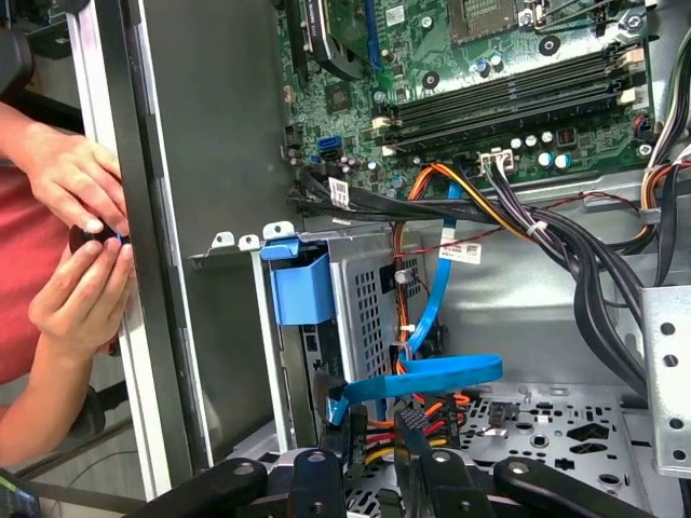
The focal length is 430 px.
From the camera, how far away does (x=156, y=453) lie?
50.6cm

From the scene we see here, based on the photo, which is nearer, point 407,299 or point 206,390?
point 206,390

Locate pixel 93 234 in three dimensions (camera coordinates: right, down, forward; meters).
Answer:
(-0.256, -0.030, 0.436)

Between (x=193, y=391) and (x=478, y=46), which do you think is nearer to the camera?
(x=193, y=391)

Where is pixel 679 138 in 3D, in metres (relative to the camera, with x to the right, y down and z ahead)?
(0.189, -0.070, 0.238)

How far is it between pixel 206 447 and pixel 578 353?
24.2 cm

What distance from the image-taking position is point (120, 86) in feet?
0.69

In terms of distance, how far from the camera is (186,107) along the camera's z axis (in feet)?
0.77

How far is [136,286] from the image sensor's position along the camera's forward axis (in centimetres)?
48.9

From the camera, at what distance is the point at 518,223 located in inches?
8.99

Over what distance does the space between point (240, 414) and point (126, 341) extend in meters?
0.32

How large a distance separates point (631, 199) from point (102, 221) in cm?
45.8

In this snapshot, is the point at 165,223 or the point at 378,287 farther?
the point at 378,287

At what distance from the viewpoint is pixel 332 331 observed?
203 millimetres

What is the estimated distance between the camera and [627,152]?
24.9cm

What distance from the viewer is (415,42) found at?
0.980ft

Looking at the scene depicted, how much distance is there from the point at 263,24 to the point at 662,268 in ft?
1.04
